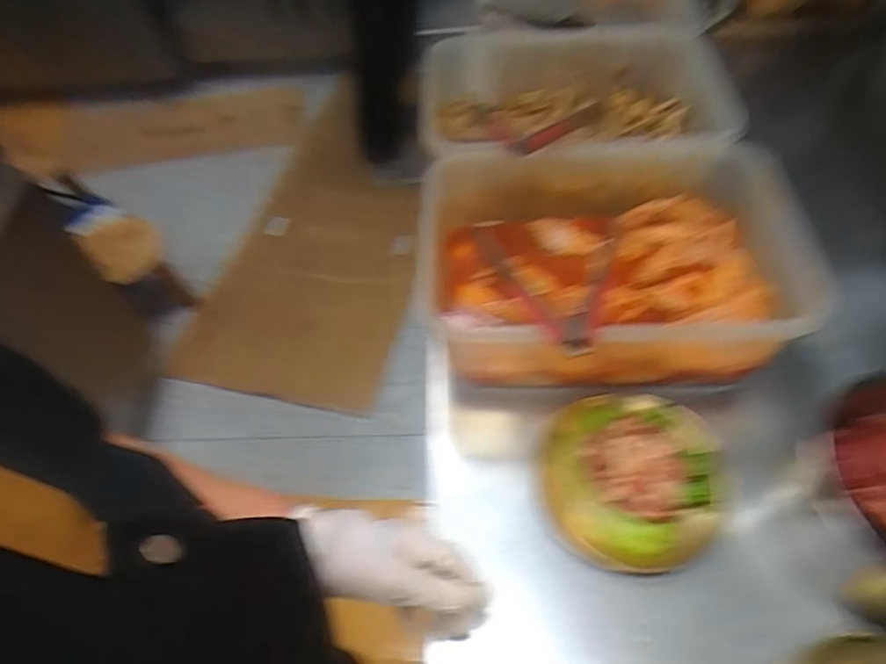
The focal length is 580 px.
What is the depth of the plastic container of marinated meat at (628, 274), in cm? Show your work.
Opposite edges: (418, 287), (827, 263)
Actual span ≈ 42.1 cm
Apparent span = √((827 − 418)² + (287 − 263)²) = 410 px
Depth = focal length × actual span ÷ apparent span = 580 × 42.1 ÷ 410 = 59.6 cm
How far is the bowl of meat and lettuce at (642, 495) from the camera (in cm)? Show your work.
Opposite edges: (539, 483), (724, 483)
Actual span ≈ 16.7 cm
Apparent span = 724 − 539 = 185 px
Depth = focal length × actual span ÷ apparent span = 580 × 16.7 ÷ 185 = 52.4 cm
